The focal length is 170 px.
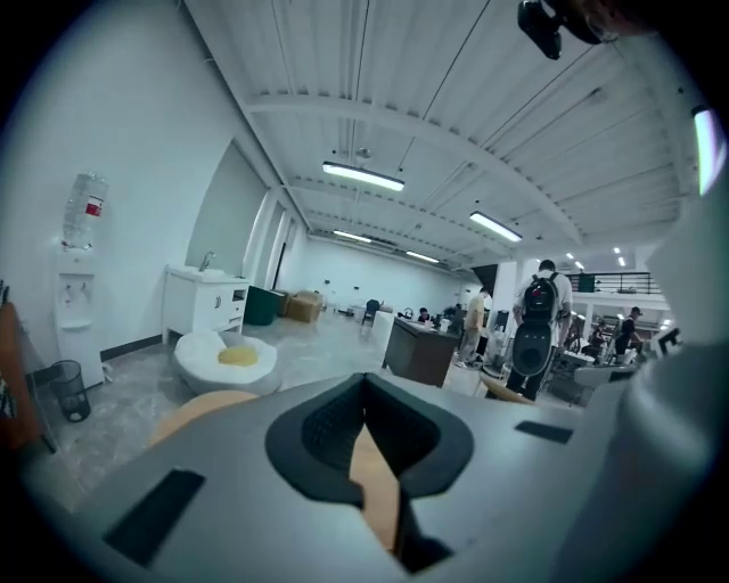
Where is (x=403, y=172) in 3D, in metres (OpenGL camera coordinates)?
(0.591, 1.849, -2.325)

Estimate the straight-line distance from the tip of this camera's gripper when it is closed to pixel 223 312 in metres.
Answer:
2.281

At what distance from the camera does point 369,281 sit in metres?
4.697

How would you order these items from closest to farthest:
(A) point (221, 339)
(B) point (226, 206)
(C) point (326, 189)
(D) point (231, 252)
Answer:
(A) point (221, 339) → (B) point (226, 206) → (D) point (231, 252) → (C) point (326, 189)

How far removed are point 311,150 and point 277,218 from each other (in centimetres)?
197.7

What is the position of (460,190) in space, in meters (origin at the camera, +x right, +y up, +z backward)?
(1.535, 1.629, -2.336)

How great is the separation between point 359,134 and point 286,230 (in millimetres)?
2992

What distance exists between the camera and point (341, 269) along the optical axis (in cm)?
462.0

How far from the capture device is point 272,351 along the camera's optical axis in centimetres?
151.2

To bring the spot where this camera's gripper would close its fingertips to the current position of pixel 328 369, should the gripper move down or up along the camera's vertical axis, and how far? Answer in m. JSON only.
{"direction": "down", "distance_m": 0.903}

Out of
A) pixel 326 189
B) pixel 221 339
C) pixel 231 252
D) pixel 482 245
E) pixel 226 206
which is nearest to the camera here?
pixel 221 339

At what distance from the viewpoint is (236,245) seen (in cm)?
240.3

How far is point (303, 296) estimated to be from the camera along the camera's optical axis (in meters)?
4.291

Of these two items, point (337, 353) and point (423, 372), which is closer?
point (423, 372)

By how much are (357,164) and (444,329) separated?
105.50 inches

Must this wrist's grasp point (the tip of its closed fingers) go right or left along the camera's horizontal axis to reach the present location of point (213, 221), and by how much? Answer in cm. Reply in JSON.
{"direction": "left", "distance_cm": 199.5}

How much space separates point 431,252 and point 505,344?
310.6 centimetres

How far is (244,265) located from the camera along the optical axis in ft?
9.386

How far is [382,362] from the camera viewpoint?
2583mm

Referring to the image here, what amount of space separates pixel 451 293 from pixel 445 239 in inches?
64.17

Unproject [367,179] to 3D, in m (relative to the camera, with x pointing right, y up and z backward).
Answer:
(0.023, 1.605, -2.203)

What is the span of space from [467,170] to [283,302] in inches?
166.34

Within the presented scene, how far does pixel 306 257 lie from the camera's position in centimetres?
451.5

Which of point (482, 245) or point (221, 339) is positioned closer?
point (221, 339)

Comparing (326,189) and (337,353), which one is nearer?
(337,353)

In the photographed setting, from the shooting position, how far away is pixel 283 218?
3.850 meters

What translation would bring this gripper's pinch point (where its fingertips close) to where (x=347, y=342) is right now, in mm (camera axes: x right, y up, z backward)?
(-353, -943, -3150)
